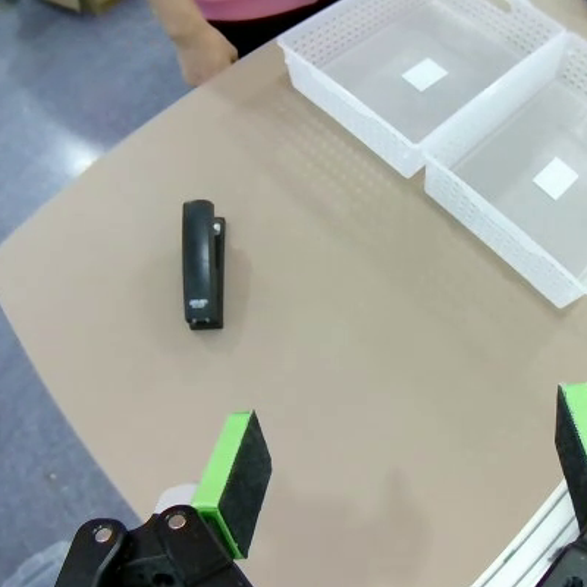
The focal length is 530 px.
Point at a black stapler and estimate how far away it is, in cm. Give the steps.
Pixel: (201, 229)
Edge pixels: (203, 200), (203, 327)
Size in the image = 327 - 200 = 127 px
Actual size ≈ 12.0 cm
Distance from the camera = focal length · actual size / size in the image = 530 · 12.0 / 127 = 50.1 cm
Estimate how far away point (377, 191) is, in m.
0.568
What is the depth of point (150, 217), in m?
0.540
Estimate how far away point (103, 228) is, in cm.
53.3
